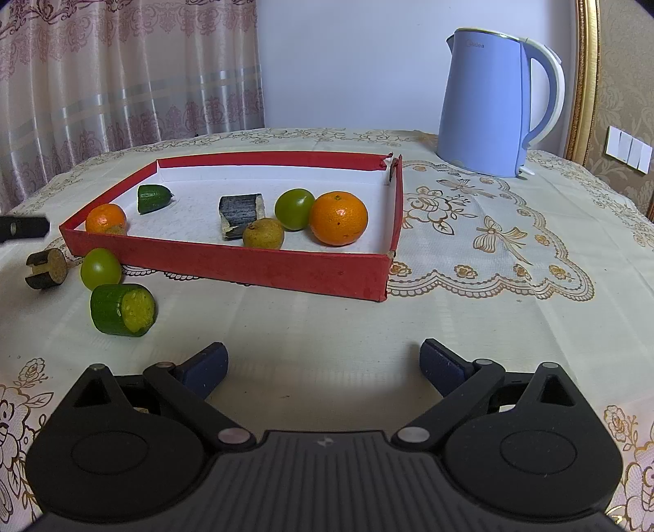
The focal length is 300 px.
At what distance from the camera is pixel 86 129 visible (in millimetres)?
666

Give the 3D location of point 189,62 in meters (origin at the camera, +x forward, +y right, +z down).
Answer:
(0.867, -0.508, -0.788)

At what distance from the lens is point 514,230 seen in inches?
10.17

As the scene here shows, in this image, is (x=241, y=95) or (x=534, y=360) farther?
(x=241, y=95)

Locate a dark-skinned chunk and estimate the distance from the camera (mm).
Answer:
(241, 211), 226 mm

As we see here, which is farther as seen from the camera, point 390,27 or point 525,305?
point 390,27

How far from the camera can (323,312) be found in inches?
7.12

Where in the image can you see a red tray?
[262, 266]

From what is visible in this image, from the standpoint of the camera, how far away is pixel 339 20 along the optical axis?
84.3 cm

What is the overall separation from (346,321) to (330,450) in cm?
12.3

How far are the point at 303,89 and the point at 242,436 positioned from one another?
1287 millimetres

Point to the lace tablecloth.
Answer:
(511,246)

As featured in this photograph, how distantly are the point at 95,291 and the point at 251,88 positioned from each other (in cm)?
131.3

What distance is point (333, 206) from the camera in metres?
0.215

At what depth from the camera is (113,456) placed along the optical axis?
1.63 inches

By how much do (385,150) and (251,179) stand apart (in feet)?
0.784

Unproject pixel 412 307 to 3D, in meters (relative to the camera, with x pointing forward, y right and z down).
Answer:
(0.183, 0.055, 0.022)

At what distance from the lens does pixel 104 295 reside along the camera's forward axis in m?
0.150

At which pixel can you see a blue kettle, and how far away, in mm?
(491, 107), 344 mm

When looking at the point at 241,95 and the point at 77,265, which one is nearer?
the point at 77,265

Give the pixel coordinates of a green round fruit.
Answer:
(294,209)

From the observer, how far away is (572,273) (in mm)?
204
